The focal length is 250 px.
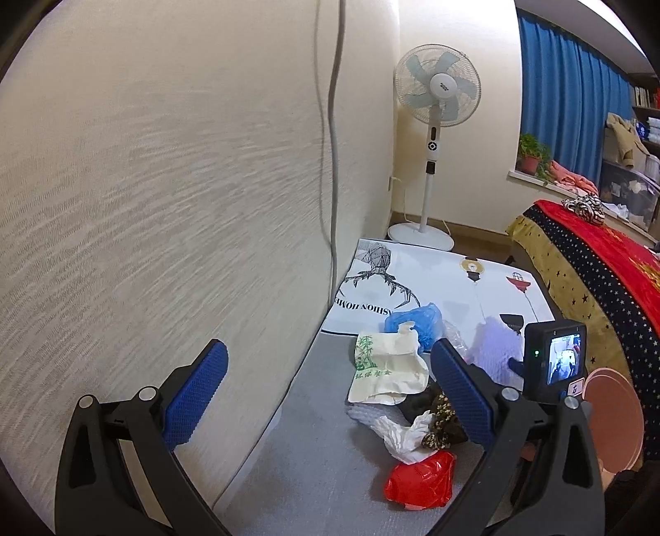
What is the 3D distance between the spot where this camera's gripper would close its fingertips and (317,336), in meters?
0.262

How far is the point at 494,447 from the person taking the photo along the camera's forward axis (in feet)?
0.138

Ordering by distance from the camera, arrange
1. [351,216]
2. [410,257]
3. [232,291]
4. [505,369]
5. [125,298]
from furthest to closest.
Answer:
[410,257], [351,216], [505,369], [232,291], [125,298]

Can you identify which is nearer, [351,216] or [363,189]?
[351,216]

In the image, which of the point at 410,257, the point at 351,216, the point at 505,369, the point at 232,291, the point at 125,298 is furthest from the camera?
the point at 410,257

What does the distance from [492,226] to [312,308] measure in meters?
1.566

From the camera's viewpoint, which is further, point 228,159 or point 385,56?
point 385,56

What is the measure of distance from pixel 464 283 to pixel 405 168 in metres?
1.144

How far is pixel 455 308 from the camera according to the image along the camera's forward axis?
0.436m

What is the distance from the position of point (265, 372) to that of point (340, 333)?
0.168 meters

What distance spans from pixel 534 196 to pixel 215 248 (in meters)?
1.831

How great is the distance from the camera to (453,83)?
80.9 centimetres

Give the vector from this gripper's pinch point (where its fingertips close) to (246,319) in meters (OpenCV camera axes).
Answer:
(-0.068, 0.006, 0.066)

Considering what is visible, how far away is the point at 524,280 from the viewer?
1.639 feet

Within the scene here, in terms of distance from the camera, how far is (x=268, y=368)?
0.249 m

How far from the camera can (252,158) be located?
0.532 feet

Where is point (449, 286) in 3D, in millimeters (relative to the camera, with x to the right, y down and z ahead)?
(248, 37, 493)

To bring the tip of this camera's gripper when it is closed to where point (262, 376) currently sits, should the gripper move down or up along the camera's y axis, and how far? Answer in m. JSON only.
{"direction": "down", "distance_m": 0.075}

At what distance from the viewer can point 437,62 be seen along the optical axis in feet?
2.593

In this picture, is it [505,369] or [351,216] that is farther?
[351,216]

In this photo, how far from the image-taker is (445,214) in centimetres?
148.7

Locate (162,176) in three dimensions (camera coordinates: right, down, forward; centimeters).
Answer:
(-8.0, -4.4, 9.5)

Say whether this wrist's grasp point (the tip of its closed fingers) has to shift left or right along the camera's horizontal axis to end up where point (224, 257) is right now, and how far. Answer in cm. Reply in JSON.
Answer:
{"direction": "left", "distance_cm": 7.0}

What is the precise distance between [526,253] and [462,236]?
1.979 feet

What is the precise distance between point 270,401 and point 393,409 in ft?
0.475

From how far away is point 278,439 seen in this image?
0.782 ft

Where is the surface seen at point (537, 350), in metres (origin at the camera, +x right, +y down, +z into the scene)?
(0.182, 0.071, 0.160)
